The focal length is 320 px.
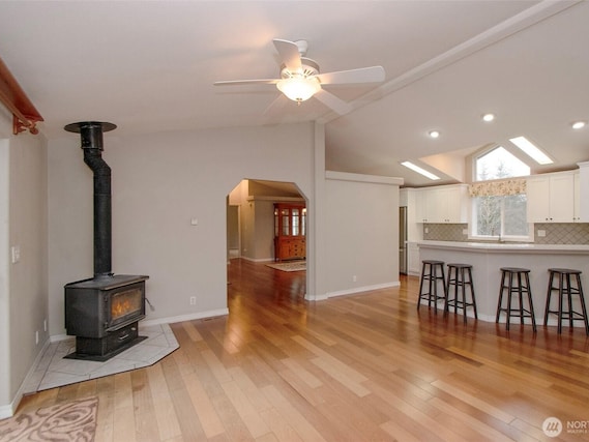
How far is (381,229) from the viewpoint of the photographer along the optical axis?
258 inches

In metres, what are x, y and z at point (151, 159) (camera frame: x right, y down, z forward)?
(-1.93, -0.83, 4.41)

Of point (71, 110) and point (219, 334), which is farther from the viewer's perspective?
point (219, 334)

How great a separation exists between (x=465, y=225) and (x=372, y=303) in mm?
3511

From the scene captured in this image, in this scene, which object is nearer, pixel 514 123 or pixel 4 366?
pixel 4 366

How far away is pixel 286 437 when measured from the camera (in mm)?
2099

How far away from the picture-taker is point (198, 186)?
15.5 feet

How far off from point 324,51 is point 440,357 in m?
3.16

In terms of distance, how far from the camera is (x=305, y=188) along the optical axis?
575 cm

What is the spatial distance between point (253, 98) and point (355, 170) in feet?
15.6

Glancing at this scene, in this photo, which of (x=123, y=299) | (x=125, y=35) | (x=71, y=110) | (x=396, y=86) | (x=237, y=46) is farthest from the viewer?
(x=396, y=86)

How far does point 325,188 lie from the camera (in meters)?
5.88

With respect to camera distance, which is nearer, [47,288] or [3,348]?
[3,348]

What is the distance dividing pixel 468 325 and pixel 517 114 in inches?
118

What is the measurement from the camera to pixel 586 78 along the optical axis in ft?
11.2

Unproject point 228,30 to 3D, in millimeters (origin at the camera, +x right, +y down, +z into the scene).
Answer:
(-427, -1240, 2096)

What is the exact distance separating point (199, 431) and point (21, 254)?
2.11 metres

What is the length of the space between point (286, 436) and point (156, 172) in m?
3.63

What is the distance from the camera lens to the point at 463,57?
346 centimetres

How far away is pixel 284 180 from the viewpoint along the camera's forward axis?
555 cm

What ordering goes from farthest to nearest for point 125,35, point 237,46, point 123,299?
point 123,299
point 237,46
point 125,35

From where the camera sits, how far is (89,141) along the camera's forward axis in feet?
11.4

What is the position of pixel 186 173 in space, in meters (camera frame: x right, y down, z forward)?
(-1.53, -0.68, 4.64)
